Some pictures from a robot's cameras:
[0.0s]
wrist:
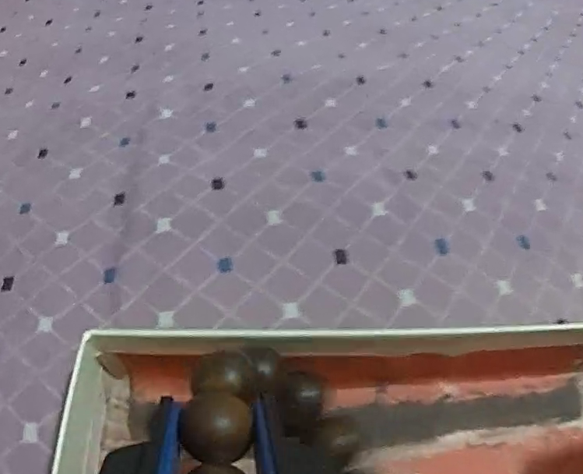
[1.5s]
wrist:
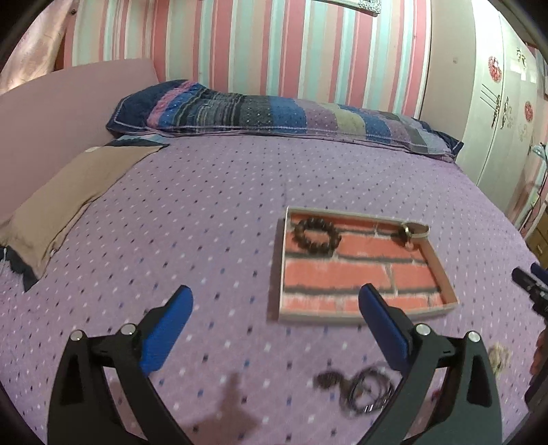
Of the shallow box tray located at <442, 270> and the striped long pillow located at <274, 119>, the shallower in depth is the shallow box tray.
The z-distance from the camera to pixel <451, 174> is 85.0 cm.
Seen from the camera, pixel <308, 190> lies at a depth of 55.6 cm.
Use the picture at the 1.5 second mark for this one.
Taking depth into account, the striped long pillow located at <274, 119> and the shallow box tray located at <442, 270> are 91.5 cm apart.
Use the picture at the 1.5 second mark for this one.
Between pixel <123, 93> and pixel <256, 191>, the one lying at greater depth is pixel <123, 93>.
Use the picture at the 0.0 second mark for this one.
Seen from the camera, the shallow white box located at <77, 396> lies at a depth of 13.1 cm.
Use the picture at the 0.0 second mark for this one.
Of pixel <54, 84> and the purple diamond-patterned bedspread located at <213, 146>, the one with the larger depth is pixel <54, 84>.
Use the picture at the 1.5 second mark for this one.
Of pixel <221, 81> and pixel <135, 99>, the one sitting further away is pixel <221, 81>.
